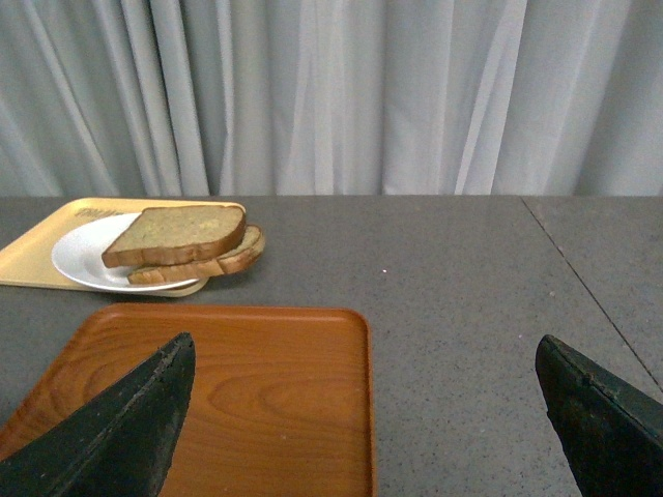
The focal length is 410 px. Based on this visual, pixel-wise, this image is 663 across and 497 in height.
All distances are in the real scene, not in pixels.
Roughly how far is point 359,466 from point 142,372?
0.274 metres

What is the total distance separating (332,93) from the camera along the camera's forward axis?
0.609 m

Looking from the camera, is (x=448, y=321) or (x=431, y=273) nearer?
(x=448, y=321)

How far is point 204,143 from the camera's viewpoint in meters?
0.673

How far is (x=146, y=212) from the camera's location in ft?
1.760

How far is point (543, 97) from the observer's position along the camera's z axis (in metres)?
0.586

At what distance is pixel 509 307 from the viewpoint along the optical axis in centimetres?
46.2

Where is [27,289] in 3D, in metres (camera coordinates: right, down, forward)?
(-0.374, 0.044, 0.501)

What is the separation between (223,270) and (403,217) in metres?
0.302

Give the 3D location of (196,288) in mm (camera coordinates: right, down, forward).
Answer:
(-161, 42, 491)

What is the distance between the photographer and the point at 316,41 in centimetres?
56.0

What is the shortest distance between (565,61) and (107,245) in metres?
0.663

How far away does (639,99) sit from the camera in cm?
59.5

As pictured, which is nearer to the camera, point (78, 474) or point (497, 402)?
point (78, 474)

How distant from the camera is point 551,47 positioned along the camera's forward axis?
54.9 centimetres

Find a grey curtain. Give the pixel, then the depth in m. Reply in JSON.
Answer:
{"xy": [333, 92], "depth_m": 0.608}

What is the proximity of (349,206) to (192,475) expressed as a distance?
0.461 meters

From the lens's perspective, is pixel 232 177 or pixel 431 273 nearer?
pixel 431 273
